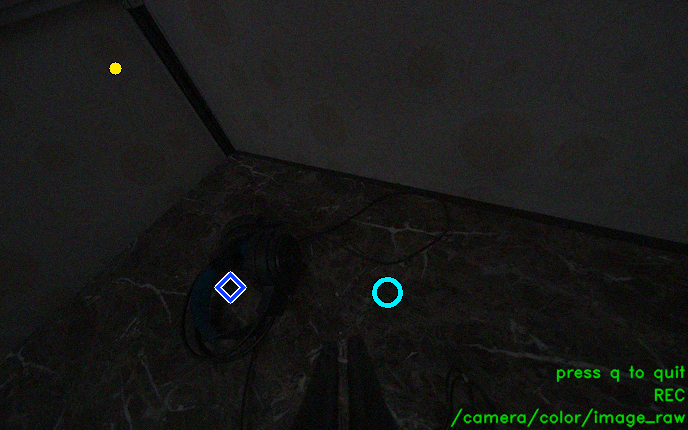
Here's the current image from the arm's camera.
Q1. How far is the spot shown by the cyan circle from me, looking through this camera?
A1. Approximately 37.8 cm.

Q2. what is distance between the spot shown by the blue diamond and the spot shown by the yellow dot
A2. Approximately 56.7 cm.

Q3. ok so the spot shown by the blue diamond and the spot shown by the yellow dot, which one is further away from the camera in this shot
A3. The spot shown by the yellow dot.

